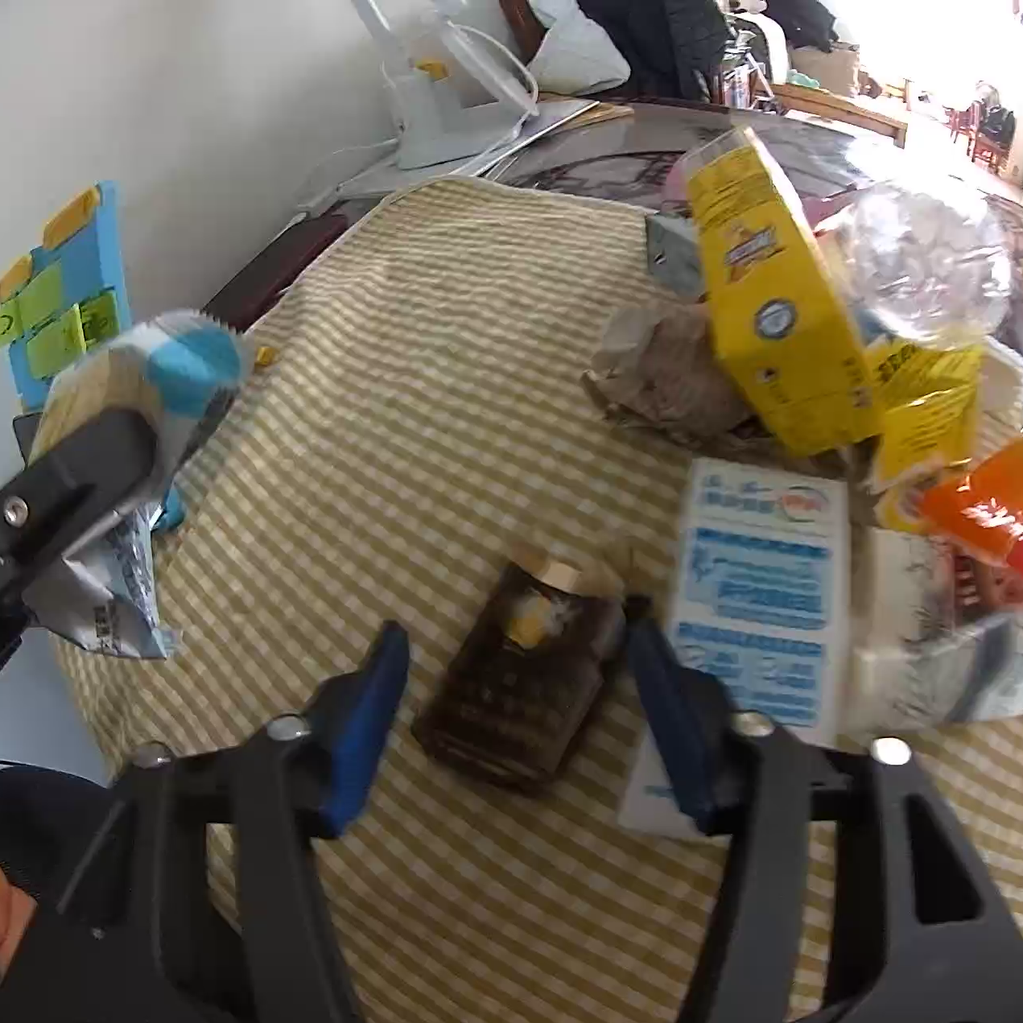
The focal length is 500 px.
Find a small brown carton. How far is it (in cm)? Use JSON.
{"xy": [517, 685], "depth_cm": 14.4}
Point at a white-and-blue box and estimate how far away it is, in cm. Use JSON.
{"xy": [759, 596], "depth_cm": 12.0}
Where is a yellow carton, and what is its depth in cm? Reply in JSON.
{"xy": [775, 299], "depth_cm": 10.7}
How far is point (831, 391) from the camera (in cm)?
11.4
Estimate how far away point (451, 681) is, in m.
0.150
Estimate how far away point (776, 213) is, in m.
0.113
